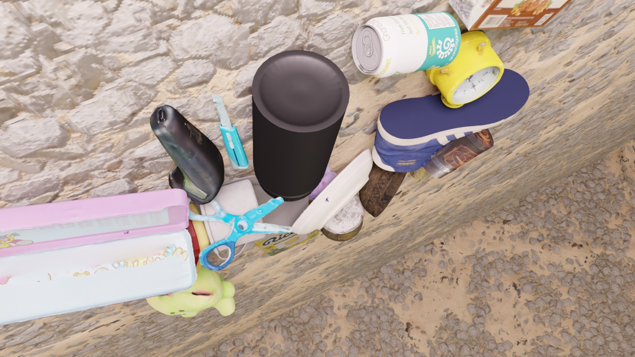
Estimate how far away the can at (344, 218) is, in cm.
86.3
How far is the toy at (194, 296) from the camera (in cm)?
87.9
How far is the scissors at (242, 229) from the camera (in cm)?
53.5
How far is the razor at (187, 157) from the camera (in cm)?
45.7
